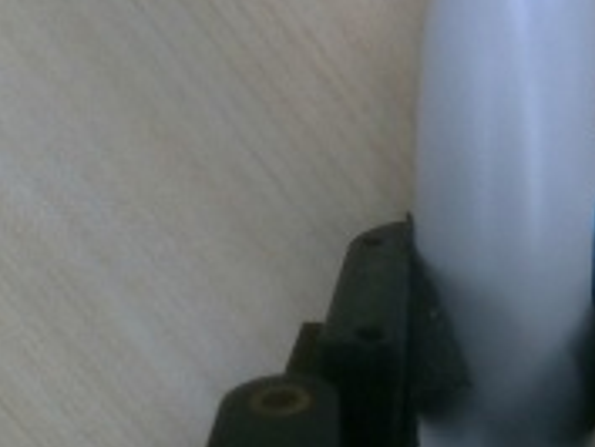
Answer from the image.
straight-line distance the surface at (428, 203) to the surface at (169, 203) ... 1.8 inches
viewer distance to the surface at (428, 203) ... 3.4 inches
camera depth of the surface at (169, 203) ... 4.6 inches
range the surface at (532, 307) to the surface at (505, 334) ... 0.2 inches
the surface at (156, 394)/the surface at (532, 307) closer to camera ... The surface at (532, 307)
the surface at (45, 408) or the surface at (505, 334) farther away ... The surface at (45, 408)
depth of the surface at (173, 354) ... 4.8 inches
